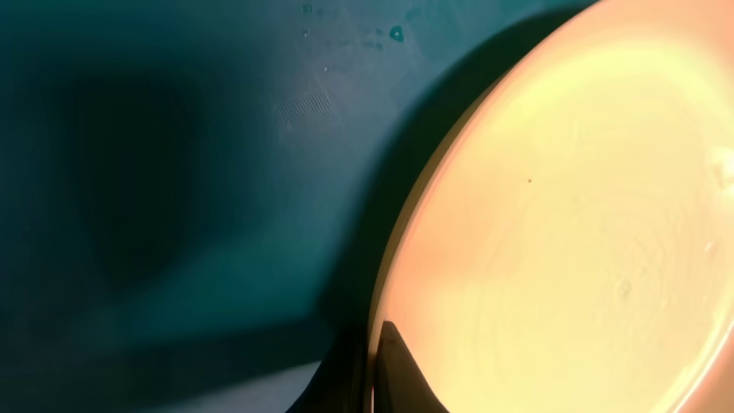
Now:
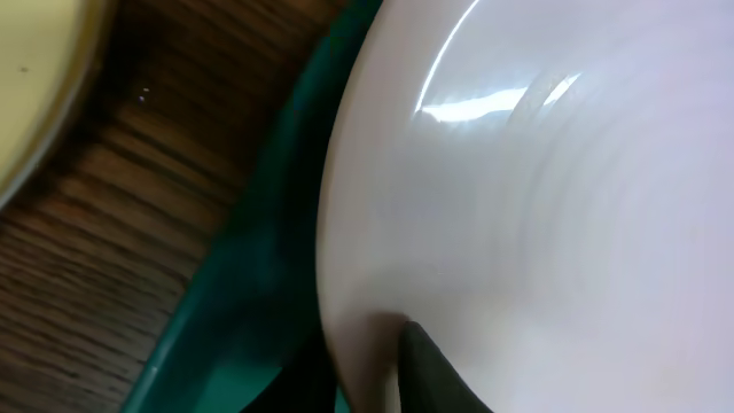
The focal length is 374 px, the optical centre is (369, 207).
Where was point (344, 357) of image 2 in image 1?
moved
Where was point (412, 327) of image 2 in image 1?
on the gripper
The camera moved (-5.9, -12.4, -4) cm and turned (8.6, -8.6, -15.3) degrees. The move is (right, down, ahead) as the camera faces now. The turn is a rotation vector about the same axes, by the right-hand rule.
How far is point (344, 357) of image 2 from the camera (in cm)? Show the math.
In image 1: it moved, so can't triangulate
Estimated depth ≈ 8.4 cm
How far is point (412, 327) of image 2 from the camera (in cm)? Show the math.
In image 1: it moves with the camera, so can't triangulate
Estimated depth ≈ 8.6 cm
